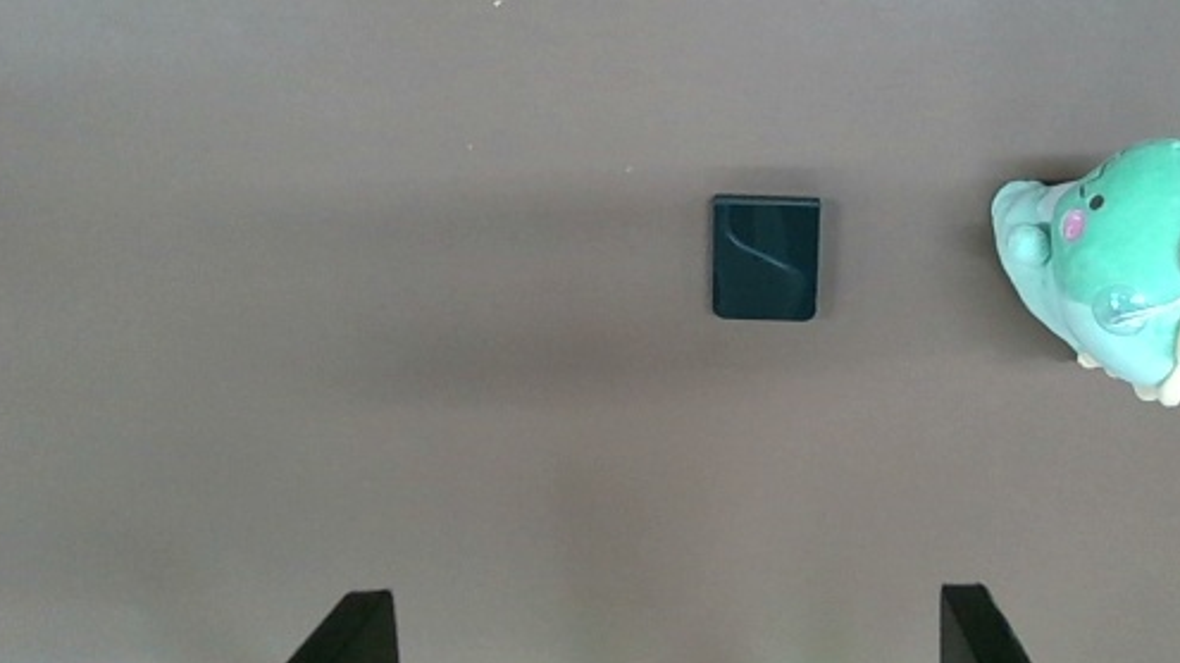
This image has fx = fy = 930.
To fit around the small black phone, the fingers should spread 7.2 centimeters.
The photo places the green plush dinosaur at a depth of 44.0 centimeters.
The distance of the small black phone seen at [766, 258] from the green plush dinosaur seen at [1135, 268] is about 24.7 centimeters.
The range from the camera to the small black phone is 61.9 centimeters.
